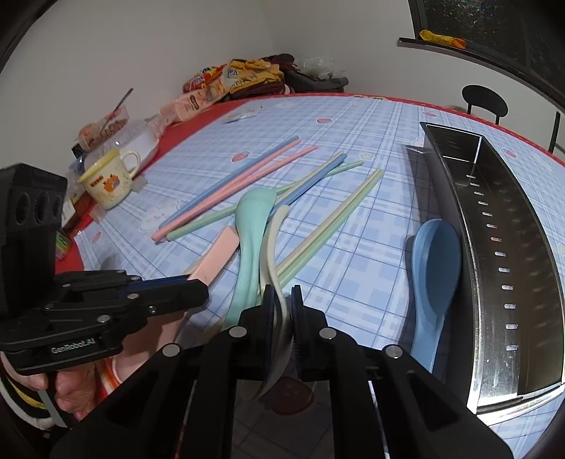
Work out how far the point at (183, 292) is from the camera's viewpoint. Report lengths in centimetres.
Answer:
Its depth is about 12.0 centimetres.
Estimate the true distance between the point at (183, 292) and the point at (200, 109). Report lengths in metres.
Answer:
That's roughly 0.753 metres.
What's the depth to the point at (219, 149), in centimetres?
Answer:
The camera is 33.7 centimetres from the point at (219, 149).
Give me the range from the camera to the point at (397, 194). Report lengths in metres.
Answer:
It's 0.180 metres away.
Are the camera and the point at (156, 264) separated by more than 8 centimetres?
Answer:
Yes
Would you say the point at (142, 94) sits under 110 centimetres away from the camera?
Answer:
Yes
